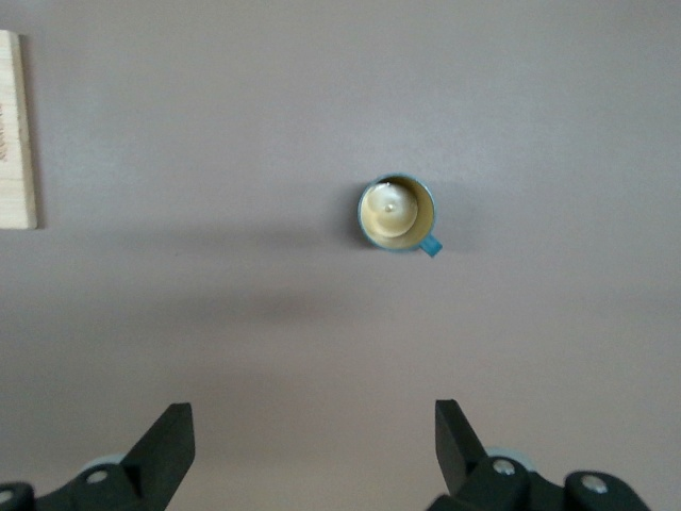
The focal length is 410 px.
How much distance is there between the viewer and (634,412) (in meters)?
0.563

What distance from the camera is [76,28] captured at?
50.3 centimetres

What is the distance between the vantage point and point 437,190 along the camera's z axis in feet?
1.716

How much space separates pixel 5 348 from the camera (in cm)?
57.9

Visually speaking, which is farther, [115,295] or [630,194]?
[115,295]

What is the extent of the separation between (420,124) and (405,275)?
7.57 inches

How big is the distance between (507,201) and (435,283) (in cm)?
13.8

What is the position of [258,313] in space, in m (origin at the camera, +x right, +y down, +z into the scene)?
(-0.115, 0.076, 0.559)

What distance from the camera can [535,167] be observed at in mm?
514

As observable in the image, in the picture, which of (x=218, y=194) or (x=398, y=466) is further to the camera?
(x=398, y=466)

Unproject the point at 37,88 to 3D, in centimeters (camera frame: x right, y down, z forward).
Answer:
(-38.7, -21.3, 51.7)

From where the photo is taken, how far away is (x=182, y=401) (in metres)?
0.584

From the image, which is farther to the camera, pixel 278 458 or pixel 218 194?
pixel 278 458

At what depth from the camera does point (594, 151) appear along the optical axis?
50.8 centimetres

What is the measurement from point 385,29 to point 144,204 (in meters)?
0.377

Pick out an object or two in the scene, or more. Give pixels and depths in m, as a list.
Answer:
- cup (396,213): 0.529 m

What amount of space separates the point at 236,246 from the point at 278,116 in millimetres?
175

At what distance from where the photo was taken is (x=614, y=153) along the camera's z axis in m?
0.508
